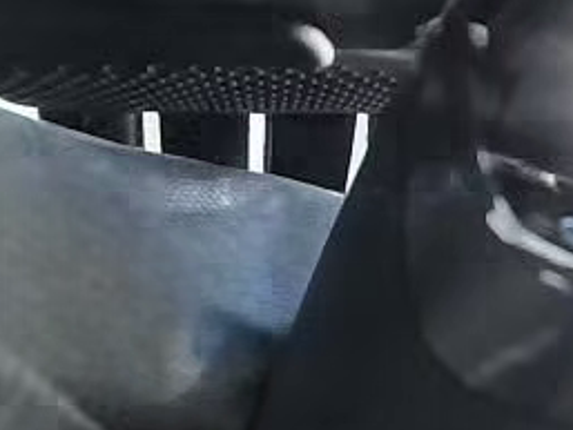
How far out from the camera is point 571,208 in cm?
6.3

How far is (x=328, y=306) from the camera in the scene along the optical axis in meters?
0.076

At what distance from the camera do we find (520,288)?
0.061m

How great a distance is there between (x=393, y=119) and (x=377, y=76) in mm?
11

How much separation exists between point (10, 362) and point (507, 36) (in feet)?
0.231

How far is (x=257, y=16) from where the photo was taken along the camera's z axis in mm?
63

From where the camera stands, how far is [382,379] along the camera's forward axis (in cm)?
7.0

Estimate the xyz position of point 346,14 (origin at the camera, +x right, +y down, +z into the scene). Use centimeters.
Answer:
(0.6, -1.9, 6.3)

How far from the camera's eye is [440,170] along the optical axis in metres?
0.064

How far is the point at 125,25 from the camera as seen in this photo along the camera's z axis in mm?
65

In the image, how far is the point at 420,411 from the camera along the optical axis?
0.226 feet

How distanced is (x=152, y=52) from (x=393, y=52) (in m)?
0.025

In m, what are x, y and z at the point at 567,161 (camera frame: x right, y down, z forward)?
(0.027, -0.005, 0.063)

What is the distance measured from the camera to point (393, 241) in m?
0.068

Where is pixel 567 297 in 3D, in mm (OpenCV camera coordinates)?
(25, 7, 60)
